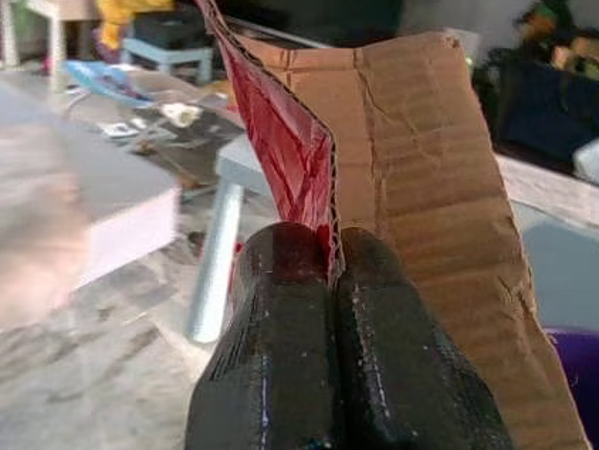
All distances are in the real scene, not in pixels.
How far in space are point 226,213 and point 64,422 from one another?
18.81 inches

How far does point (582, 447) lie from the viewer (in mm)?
111

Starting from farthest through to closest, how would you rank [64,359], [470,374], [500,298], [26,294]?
[64,359] → [26,294] → [500,298] → [470,374]

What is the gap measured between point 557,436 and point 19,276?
26.1 centimetres

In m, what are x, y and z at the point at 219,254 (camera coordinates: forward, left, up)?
(1.155, 0.162, -0.061)

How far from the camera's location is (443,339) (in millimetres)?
71

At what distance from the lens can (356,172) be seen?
14.5 centimetres

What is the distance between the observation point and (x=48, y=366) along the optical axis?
112.8 cm

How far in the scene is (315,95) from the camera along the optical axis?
0.15 m

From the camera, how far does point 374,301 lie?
0.07 meters

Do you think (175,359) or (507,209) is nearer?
(507,209)

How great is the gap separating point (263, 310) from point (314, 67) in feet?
0.33

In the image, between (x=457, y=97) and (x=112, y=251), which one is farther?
(x=112, y=251)

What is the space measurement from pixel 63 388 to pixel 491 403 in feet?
3.83

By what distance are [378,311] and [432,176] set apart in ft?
0.26

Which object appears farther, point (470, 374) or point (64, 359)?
point (64, 359)

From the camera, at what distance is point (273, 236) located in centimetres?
10.7

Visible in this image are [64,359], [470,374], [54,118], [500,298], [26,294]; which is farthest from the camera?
[64,359]

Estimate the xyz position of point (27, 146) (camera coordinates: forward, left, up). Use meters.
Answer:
(0.394, 0.191, 0.054)

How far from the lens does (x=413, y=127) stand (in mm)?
150

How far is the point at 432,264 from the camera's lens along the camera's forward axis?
134 millimetres

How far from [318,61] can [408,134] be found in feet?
0.11

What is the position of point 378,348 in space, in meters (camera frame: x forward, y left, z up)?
(0.065, -0.009, -0.014)
